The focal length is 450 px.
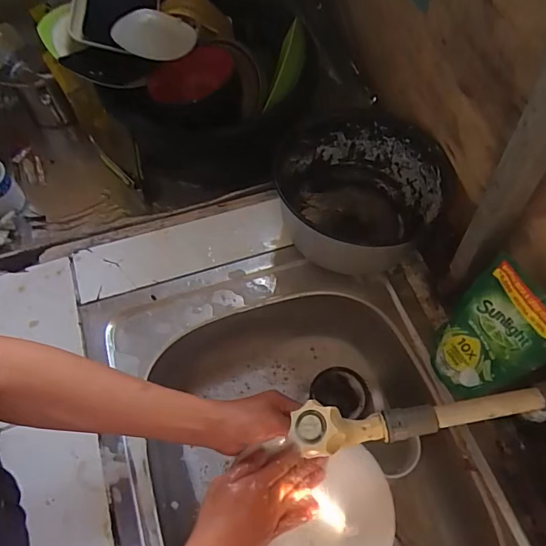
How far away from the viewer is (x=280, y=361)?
27.95 inches

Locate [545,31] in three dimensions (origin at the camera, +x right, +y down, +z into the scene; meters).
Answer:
(0.231, -0.204, 0.390)

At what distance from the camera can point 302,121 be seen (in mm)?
683

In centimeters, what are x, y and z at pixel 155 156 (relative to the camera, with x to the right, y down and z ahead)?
(-23.0, -22.7, 90.9)

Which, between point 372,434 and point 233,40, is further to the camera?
point 233,40

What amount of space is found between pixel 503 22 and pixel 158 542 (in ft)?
2.119

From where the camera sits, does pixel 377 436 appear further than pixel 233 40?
No

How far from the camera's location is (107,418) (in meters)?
0.438

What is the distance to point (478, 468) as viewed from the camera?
53.7 centimetres

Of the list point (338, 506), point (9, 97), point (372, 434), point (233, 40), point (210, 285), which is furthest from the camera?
point (9, 97)

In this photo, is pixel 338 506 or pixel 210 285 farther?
pixel 210 285

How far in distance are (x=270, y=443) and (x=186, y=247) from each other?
0.317 m

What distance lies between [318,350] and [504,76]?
44.3cm

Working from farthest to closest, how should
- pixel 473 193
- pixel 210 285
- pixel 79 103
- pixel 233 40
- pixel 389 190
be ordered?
pixel 79 103, pixel 233 40, pixel 389 190, pixel 210 285, pixel 473 193

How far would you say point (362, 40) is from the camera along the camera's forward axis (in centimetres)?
84.6

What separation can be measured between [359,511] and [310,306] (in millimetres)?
287

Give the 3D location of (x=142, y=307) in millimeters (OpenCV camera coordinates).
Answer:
(-186, 50, 647)

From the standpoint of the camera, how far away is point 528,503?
505mm

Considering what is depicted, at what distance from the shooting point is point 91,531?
1.645 ft

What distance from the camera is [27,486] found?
1.732 feet

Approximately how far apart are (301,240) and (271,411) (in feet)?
0.924

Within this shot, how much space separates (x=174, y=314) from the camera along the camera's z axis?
2.099 feet

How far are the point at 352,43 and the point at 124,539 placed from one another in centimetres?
88.6
